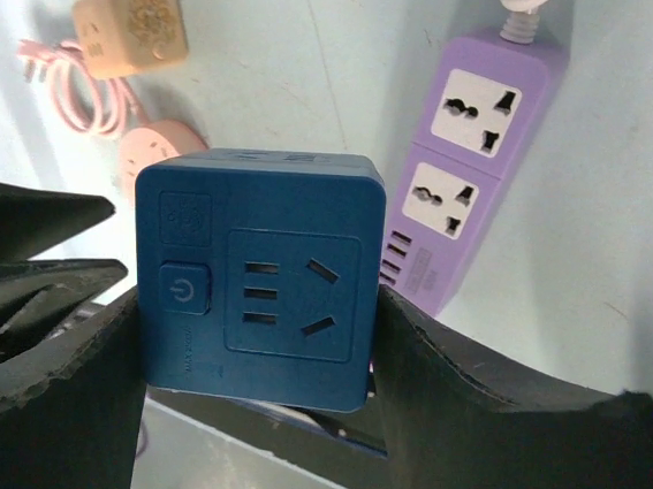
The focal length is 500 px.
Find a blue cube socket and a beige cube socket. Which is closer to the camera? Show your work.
Blue cube socket: at (259, 220), depth ≈ 11.1 cm
Beige cube socket: at (127, 18), depth ≈ 34.0 cm
Comparison: 11.1 < 34.0
Closer: blue cube socket
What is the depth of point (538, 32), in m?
0.231
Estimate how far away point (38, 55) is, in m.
0.470
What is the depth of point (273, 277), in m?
0.114
